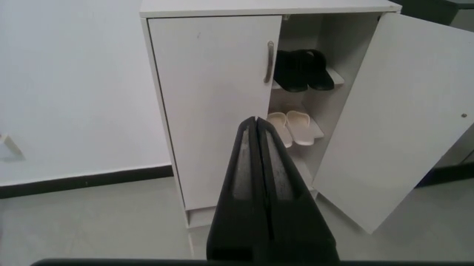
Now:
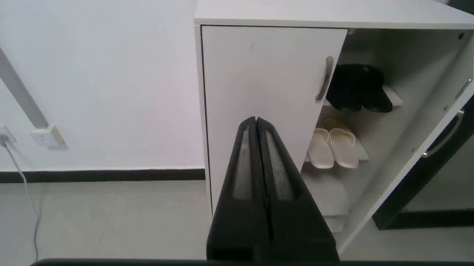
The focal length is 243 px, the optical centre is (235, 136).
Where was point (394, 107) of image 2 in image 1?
[336, 85]
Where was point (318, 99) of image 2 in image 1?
[265, 82]
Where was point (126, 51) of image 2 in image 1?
[78, 52]
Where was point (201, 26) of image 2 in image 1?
[147, 19]
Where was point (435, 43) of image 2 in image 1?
[361, 26]
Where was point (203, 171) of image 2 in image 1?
[170, 167]
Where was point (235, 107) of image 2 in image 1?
[191, 95]
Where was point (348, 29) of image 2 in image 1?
[282, 16]
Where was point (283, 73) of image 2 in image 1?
[230, 60]
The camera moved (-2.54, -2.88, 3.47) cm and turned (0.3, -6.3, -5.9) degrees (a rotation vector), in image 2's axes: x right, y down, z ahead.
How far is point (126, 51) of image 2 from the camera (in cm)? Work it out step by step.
Same point in image 1: (78, 52)
Lens distortion: small
Corrected for the turn = (78, 52) rotated by (-0.3, 6.3, 5.9) degrees = (122, 45)
Parallax in y = 45 − 51 = -6 px, too small to triangulate
Depth by eye ≈ 61.5 cm
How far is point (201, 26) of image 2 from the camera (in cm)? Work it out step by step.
Same point in image 1: (147, 19)
Lens distortion: small
Corrected for the turn = (147, 19) rotated by (-0.3, 6.3, 5.9) degrees = (188, 17)
Parallax in x = 188 − 201 = -13 px
Pixels from centre = 188 − 235 = -47 px
Depth = (focal length × move right − pixels from centre × move ahead) / parallax = (243 × (-2.54) − (-47) × 3.47) / (-13) = (-617.22 − (-163.09)) / (-13) = -454.13 / (-13) = 34.9 cm
